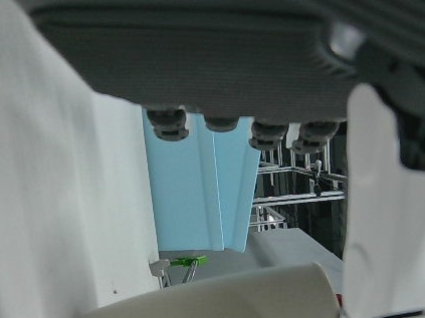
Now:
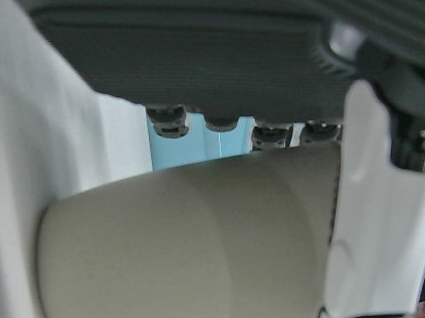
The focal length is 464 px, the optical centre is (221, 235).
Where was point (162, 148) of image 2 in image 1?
[162, 195]
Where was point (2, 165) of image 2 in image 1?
[38, 312]
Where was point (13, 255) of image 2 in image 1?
out of view
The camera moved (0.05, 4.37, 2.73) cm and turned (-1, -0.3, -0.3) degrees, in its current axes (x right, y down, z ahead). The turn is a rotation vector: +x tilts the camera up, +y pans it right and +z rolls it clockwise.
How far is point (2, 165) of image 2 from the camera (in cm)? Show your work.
Same point in image 1: (38, 312)
Lens distortion: small
With the camera's turn undone = (38, 312) rotated by (1, 0.3, 0.3) degrees = (41, 303)
Disparity in y = 303 - 165 = 138 px
Pixels from centre = 303 - 235 = 68 px
Depth = (focal length * move down - pixels from centre * move ahead) / disparity = (464 * 4.37 - 68 * 2.73) / 138 = (2027.68 - 185.64) / 138 = 1842.04 / 138 = 13.3 cm
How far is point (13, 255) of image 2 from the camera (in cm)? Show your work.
Same point in image 1: out of view, so can't triangulate
Estimated depth ~ 13.4 cm
